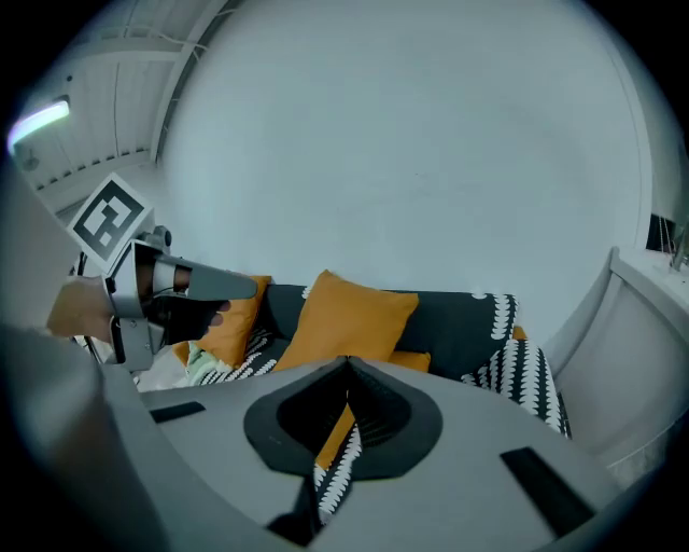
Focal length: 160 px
The pillow seen at (351, 315) lies at roughly four hundred twenty-one millimetres from the camera.
The surface at (367, 335) appears at a camera distance of three hundred eighty-four millimetres.
The segment joining the pillow seen at (351, 315) and the surface at (394, 352) has a length of two hundred forty-two millimetres.
Out of the surface at (237, 334) and the surface at (308, 159), closest to the camera is the surface at (308, 159).
